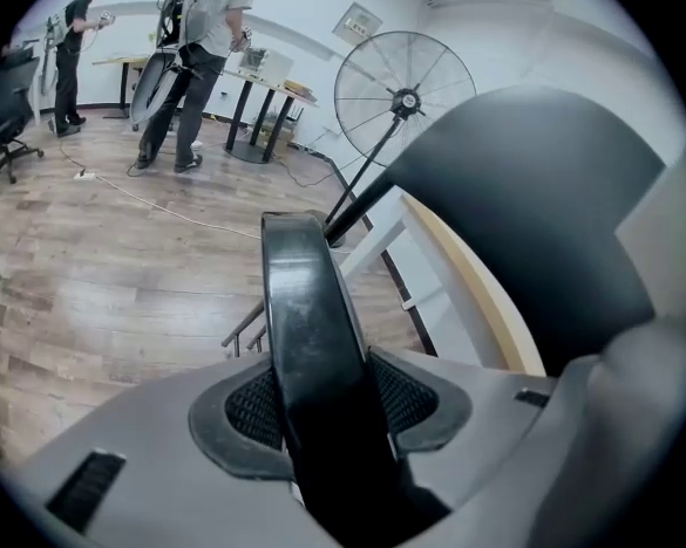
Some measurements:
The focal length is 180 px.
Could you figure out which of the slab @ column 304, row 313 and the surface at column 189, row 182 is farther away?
The surface at column 189, row 182.

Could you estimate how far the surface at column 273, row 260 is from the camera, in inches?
4.1 inches.

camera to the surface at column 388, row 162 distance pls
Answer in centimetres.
96.1 centimetres.

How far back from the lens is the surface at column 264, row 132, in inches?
70.6 inches.

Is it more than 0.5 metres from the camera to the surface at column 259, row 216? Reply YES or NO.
YES.

